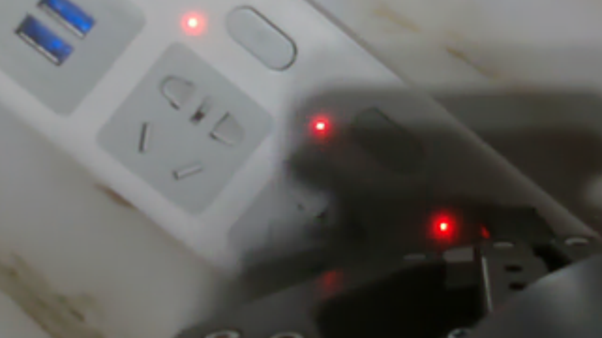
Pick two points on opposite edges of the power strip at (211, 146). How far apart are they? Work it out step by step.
Real span: about 6.9 cm
Opposite edges: (153, 219), (319, 11)
Span in the image = sqrt((319 - 153)^2 + (219 - 11)^2) = 266 px
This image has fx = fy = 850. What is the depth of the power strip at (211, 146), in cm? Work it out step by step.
Depth = focal length * real span / span in the image = 850 * 6.9 / 266 = 22.0 cm
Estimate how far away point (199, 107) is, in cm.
21.9
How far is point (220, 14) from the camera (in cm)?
21.9
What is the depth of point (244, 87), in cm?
22.0
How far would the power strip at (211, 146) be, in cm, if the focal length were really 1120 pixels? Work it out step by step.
Depth = focal length * real span / span in the image = 1120 * 6.9 / 266 = 29.1 cm
